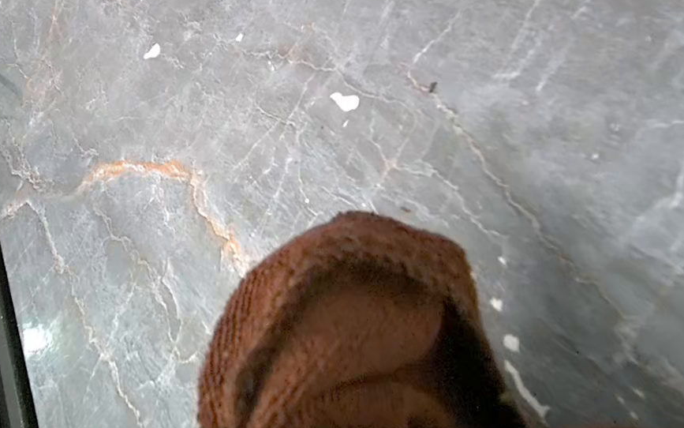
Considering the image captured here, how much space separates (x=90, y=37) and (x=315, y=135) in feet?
0.57

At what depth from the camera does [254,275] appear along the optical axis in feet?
0.31

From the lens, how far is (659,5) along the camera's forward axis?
15.3 cm

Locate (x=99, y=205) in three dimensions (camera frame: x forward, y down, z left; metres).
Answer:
(0.240, -0.004, 0.117)

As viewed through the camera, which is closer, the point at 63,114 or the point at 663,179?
the point at 663,179

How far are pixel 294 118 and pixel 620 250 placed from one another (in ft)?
0.36

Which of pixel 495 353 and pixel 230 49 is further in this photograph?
pixel 230 49

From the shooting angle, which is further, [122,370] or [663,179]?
[122,370]

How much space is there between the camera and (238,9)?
226 mm

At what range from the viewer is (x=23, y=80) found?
0.993 feet

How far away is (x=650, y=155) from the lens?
0.15 meters

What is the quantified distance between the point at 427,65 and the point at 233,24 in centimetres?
9.5

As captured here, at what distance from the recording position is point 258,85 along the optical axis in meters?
0.21

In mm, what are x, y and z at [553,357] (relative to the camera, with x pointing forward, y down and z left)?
(148, 32, -50)

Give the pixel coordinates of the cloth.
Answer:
(412, 416)

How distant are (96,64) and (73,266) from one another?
105 millimetres

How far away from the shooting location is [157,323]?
0.680 feet

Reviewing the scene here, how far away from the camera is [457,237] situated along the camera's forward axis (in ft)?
0.54
